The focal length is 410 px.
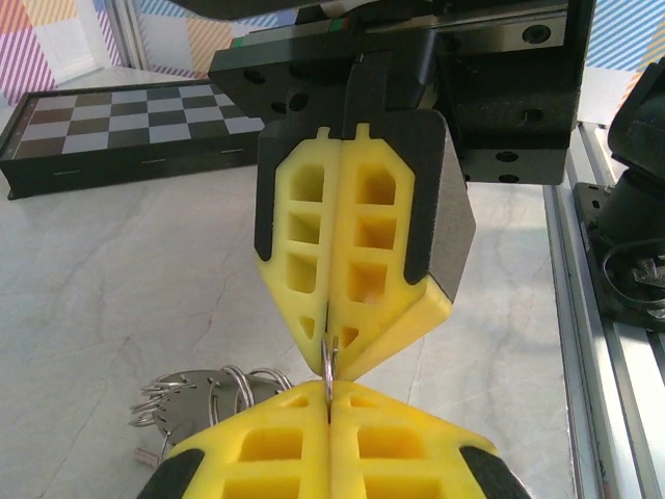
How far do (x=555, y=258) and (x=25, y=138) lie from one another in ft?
1.692

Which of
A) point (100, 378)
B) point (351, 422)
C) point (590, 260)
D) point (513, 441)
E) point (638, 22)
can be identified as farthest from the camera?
point (638, 22)

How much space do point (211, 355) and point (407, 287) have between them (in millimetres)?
205

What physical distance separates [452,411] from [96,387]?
0.703ft

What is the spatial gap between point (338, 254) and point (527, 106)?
67 millimetres

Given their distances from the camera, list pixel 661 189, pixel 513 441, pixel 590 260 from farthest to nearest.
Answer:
pixel 590 260 → pixel 661 189 → pixel 513 441

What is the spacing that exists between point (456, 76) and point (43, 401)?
0.896 feet

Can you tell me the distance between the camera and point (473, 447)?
0.209 ft

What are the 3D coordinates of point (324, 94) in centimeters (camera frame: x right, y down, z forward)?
(-0.1, -4.3, 11.0)

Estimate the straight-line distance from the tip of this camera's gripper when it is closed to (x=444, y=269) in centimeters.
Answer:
4.2

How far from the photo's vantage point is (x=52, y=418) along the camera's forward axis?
0.749 ft

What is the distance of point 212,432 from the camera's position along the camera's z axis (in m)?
0.069

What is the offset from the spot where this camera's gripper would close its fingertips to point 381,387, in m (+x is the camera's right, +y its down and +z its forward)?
(0.033, 0.049, 0.159)

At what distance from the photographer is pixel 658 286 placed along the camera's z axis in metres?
0.304

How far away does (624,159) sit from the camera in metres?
0.314

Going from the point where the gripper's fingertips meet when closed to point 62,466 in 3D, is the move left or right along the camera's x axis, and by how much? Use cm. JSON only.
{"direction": "left", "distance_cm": 13.7}

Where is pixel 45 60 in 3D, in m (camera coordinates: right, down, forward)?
(-0.433, -0.292, 0.621)

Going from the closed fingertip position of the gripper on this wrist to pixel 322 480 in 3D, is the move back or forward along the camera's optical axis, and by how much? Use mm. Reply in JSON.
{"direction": "back", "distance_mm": 36}

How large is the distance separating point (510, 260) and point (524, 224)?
0.064 metres

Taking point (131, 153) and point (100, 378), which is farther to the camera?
point (131, 153)

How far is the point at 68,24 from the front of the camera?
25.38 inches

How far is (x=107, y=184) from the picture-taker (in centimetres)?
41.5

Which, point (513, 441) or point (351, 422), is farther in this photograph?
point (513, 441)

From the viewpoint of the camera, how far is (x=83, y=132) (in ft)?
1.368

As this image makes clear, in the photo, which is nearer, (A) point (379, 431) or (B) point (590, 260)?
(A) point (379, 431)

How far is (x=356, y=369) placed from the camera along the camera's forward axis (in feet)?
0.346

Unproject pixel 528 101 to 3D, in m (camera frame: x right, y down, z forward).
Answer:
(0.055, -0.041, 0.110)
